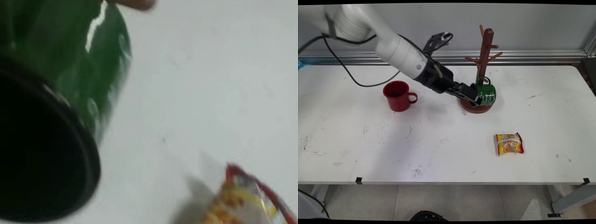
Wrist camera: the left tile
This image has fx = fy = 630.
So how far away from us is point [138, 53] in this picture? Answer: approx. 43.9 cm
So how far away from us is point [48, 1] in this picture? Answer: approx. 23.7 cm
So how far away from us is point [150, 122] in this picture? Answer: approx. 42.0 cm
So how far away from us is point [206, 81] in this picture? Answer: approx. 46.8 cm
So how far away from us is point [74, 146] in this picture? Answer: approx. 23.3 cm
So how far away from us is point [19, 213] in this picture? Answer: approx. 26.2 cm
